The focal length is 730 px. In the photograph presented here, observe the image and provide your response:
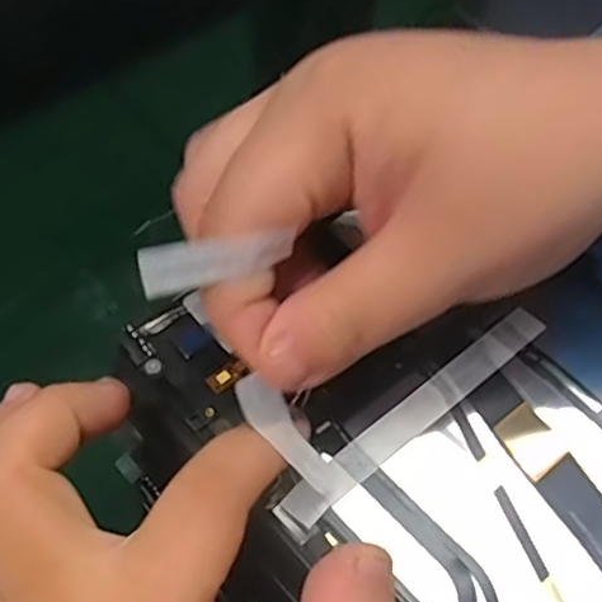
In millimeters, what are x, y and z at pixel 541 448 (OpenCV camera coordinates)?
(63, 39, 192)

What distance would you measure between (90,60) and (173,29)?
0.312 feet

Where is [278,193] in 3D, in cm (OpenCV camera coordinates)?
(-0.5, -2.2, 16.0)

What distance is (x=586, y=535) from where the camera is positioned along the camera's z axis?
179 millimetres

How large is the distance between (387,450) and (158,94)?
0.709 metres

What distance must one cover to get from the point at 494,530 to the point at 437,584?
0.021 metres

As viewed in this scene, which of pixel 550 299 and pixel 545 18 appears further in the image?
pixel 545 18

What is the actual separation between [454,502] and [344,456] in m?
0.030

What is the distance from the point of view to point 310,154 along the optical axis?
0.159 metres

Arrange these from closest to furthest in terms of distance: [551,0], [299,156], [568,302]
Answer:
[299,156] → [568,302] → [551,0]

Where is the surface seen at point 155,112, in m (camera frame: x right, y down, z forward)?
(-0.161, -0.199, 0.829)

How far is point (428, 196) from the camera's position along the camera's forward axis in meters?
0.156

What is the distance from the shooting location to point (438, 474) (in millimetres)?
188

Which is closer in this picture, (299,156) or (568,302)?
(299,156)

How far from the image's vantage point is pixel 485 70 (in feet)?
0.554

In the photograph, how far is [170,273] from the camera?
0.516 feet

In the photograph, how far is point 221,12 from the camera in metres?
0.829

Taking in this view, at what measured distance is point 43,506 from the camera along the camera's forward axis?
150mm

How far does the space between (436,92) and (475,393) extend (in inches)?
3.20

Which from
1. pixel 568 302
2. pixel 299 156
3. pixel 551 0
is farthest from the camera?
pixel 551 0

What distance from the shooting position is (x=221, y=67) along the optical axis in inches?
33.42

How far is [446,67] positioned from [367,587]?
0.112 m
